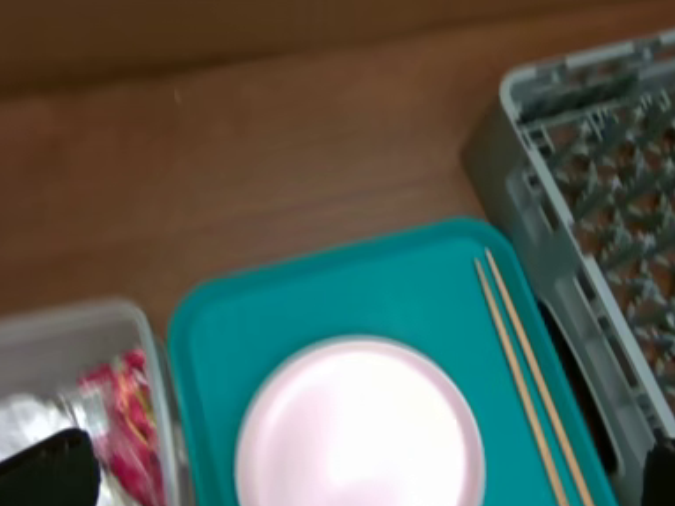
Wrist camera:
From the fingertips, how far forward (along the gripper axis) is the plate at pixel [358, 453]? Approx. 10.2 in.
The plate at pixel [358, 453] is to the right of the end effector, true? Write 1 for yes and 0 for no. 0
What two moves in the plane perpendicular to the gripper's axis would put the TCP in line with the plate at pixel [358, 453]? 0.5 in to the left / 10.1 in down.
